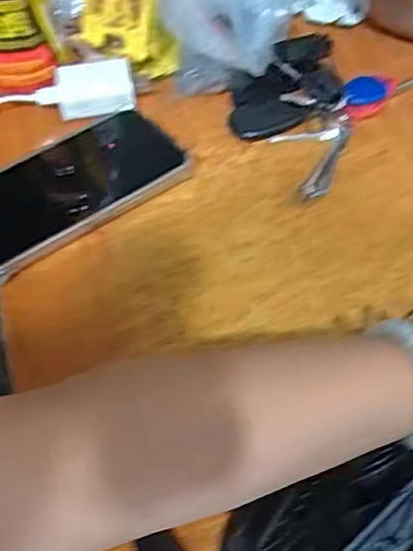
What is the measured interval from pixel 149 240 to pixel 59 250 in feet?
0.185

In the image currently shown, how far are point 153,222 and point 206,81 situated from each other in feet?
0.442

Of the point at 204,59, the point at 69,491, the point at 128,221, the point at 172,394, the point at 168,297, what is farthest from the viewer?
the point at 204,59

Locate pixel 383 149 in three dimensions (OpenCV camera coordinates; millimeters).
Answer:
(125, -85, 425)

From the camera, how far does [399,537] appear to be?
0.227m

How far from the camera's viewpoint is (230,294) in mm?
356

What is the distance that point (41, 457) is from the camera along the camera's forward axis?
18.4 centimetres

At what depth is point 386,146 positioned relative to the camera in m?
0.427

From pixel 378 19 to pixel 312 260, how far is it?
240 millimetres

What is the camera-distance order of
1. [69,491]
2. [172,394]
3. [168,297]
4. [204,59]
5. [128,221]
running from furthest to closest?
[204,59] → [128,221] → [168,297] → [172,394] → [69,491]

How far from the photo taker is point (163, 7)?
1.521 ft

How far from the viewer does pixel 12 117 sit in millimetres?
484

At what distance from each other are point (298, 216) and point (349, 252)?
4.2cm

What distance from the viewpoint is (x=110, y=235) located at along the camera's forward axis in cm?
39.5

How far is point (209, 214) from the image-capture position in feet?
1.316

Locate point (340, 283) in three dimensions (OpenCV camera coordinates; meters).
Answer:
(0.082, 0.007, 0.357)

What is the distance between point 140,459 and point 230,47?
334mm

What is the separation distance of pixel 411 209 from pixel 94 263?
0.206 m

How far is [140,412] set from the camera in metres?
0.202

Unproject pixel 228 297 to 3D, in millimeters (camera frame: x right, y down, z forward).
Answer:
(14, 15, 355)

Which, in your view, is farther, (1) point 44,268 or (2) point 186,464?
(1) point 44,268

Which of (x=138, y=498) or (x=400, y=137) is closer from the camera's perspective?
(x=138, y=498)

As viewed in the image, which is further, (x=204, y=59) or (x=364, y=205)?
(x=204, y=59)
